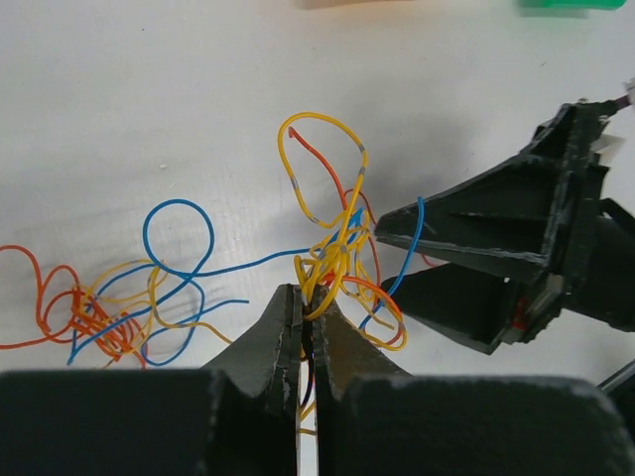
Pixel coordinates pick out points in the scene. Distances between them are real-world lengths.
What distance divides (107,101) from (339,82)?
15.7 cm

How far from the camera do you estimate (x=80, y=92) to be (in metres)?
0.23

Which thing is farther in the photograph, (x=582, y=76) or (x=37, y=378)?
(x=582, y=76)

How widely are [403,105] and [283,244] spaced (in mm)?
150

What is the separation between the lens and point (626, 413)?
1.532 feet

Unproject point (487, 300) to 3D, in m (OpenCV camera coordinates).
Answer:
(0.108, 0.040, 0.274)

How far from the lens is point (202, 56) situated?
0.27 metres

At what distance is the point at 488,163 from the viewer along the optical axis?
38.4 centimetres

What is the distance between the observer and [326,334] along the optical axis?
3.78 inches

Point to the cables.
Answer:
(333, 253)

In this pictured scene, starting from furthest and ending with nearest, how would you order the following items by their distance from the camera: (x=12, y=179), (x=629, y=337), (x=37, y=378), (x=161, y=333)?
(x=629, y=337) → (x=161, y=333) → (x=12, y=179) → (x=37, y=378)

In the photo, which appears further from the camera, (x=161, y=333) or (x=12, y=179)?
(x=161, y=333)

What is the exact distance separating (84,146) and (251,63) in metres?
0.12

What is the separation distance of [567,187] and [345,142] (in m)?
0.15

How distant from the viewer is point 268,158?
286 millimetres

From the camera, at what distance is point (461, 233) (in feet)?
0.70

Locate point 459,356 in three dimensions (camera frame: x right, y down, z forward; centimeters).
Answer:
(12.1, 10.1, 36.4)

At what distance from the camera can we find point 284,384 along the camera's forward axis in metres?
0.07
